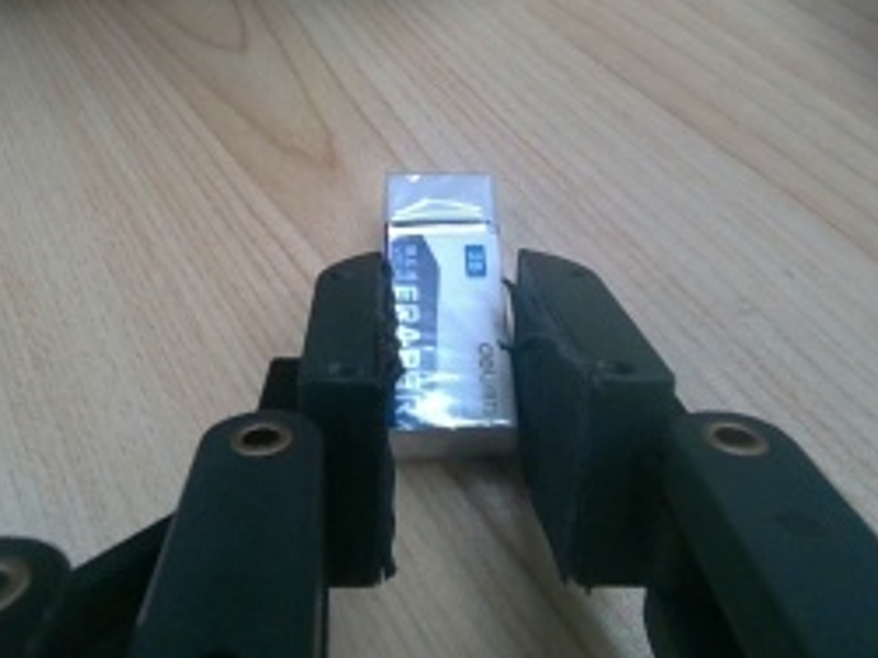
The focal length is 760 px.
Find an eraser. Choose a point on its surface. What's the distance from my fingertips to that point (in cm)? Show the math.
Where the fingertips would meet: at (447, 316), depth ~ 11.2 cm
Eraser: at (449, 313), depth ~ 9.1 cm
Ahead = object depth - fingertip depth = 9.1 - 11.2 = -2.1 cm
Right of the fingertips ~ -0.1 cm
Down from the fingertips ~ -0.2 cm
Distance = sqrt(ahead**2 + right**2 + down**2) = sqrt((-2.1)**2 + (-0.1)**2 + (-0.2)**2) = 2.1 cm
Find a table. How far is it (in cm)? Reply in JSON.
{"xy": [82, 204], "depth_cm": 14.3}
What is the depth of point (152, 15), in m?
0.172
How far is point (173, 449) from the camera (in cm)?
11.4
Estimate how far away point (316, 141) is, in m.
0.144
